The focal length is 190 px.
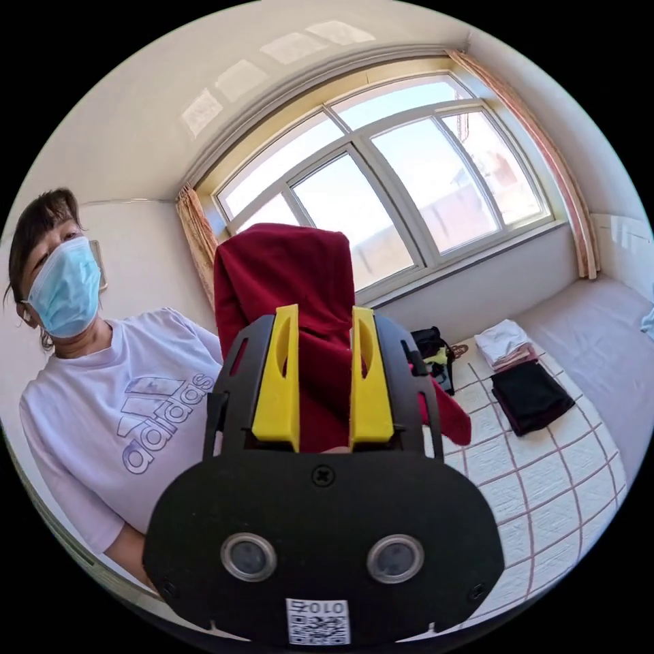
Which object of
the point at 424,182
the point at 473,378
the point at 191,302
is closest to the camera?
the point at 473,378

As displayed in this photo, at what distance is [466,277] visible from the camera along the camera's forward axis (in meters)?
1.212

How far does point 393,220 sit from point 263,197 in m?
1.343

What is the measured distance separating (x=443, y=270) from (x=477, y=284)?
0.301 metres

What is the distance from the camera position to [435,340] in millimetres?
1042

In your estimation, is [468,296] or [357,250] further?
[357,250]

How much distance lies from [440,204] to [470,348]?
123.6 cm

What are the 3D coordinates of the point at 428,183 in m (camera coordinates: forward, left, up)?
(1.210, -0.878, 1.292)

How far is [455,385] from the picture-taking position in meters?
1.009

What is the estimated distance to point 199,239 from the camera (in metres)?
1.556

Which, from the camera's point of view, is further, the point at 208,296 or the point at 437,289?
the point at 208,296

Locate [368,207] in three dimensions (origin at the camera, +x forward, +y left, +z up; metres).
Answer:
(1.453, -0.365, 1.107)

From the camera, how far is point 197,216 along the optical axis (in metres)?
1.499

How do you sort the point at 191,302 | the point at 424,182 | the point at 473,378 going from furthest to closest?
1. the point at 191,302
2. the point at 424,182
3. the point at 473,378

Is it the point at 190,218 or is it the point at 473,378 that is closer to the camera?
the point at 473,378

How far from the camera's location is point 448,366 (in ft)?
3.426

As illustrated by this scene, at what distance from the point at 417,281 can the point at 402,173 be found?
984 mm

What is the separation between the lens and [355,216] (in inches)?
59.91

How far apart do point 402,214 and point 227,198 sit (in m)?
2.010

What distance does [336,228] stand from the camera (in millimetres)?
1498

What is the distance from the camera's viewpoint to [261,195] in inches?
64.37

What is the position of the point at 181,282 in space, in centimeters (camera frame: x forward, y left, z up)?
(153.1, 145.5, 50.2)

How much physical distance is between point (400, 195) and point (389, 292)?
34.10 inches
